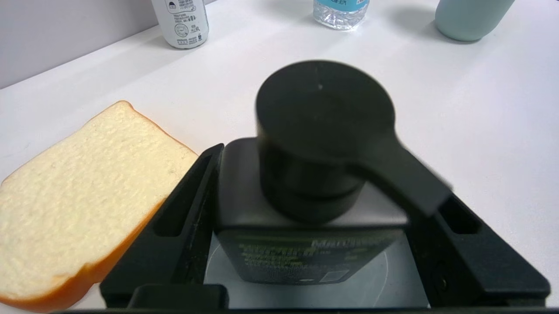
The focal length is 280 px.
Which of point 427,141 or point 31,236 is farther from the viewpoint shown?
point 427,141

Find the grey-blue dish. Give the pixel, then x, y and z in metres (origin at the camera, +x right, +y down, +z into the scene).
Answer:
(393, 283), at (0.067, 0.074, 0.164)

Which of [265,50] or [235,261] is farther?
[265,50]

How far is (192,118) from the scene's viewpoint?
248 millimetres

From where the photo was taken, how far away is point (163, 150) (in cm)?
20.2

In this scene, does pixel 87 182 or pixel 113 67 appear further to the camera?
pixel 113 67

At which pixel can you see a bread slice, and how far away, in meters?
(74, 188), 0.183 meters

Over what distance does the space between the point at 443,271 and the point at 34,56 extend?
36.3cm

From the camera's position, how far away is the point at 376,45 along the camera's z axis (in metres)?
0.313

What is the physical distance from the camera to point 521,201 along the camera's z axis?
203 mm

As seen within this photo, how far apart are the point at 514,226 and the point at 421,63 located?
0.180 m

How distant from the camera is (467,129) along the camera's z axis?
9.56 inches

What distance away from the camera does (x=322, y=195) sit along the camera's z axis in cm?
6.5

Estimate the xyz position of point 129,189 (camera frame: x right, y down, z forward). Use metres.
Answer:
(-0.098, 0.020, 0.183)

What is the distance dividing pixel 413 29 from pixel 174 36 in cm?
27.4

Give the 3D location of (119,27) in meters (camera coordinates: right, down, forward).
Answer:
(-0.174, -0.144, 0.304)

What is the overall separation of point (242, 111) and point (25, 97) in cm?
20.7

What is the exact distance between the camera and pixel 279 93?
2.50 inches

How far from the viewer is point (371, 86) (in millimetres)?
64
